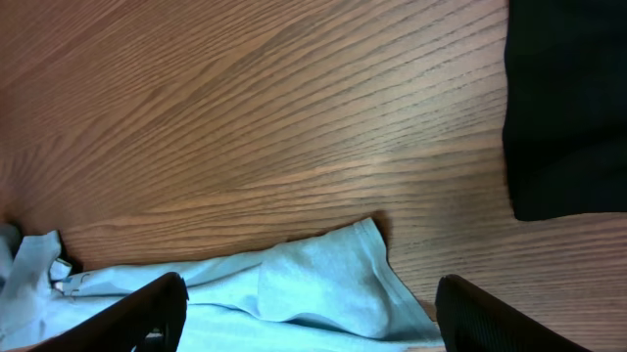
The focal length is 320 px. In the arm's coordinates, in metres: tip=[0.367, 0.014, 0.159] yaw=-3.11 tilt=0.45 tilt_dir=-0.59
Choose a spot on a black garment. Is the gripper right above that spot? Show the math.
Black garment: at (564, 130)
Where the gripper would land: (390, 185)
Error right in the image ≈ 0.106 m
Error up in the image ≈ 0.045 m
Image right, in the arm's axes = (cos(yaw), sin(yaw)) = (cos(-3.11), sin(-3.11)) = (-1.000, -0.032)
Image up, in the arm's axes = (-sin(yaw), cos(yaw)) = (0.032, -1.000)
Move = error right * image right + error up * image up = 0.106 * (-1.000, -0.032) + 0.045 * (0.032, -1.000) = (-0.105, -0.048) m
Goal = tip + move = (0.367, 0.014) + (-0.105, -0.048) = (0.262, -0.034) m
Length of the move = sqrt((-0.105)^2 + (-0.048)^2) = 0.115 m
Lined up (within 0.02 m)? 0.115 >= 0.02, so no
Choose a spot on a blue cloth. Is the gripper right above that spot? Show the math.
Blue cloth: at (310, 294)
Where the gripper would land: (390, 185)
Error right in the image ≈ -0.055 m
Error up in the image ≈ -0.089 m
Image right, in the arm's axes = (cos(yaw), sin(yaw)) = (cos(-3.11), sin(-3.11)) = (-1.000, -0.032)
Image up, in the arm's axes = (-sin(yaw), cos(yaw)) = (0.032, -1.000)
Move = error right * image right + error up * image up = -0.055 * (-1.000, -0.032) + (-0.089) * (0.032, -1.000) = (0.052, 0.091) m
Goal = tip + move = (0.367, 0.014) + (0.052, 0.091) = (0.419, 0.105) m
Length of the move = sqrt(0.052^2 + 0.091^2) = 0.105 m
Lined up (within 0.02 m)? 0.105 >= 0.02, so no
